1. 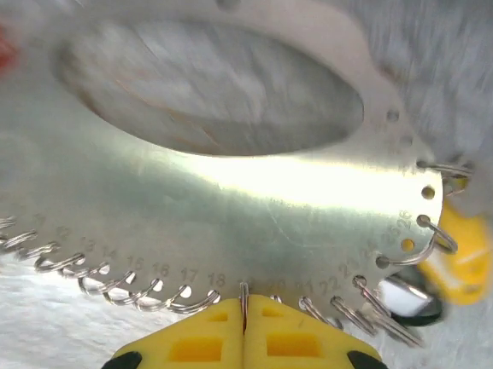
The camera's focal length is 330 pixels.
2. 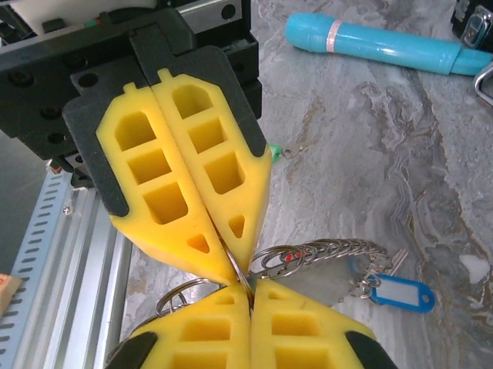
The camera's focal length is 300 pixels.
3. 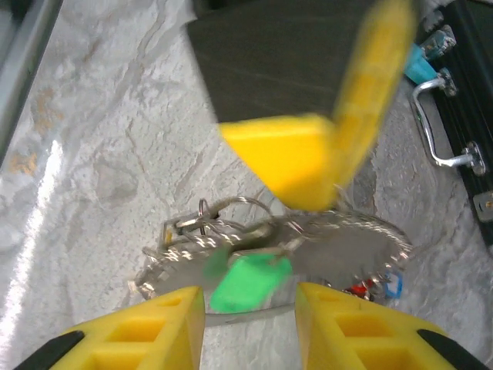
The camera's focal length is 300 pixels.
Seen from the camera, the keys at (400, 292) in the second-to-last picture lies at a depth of 21.7 cm.
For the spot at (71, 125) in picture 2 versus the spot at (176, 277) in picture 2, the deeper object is the spot at (176, 277) in picture 2.
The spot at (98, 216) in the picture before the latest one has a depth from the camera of 33.6 cm.
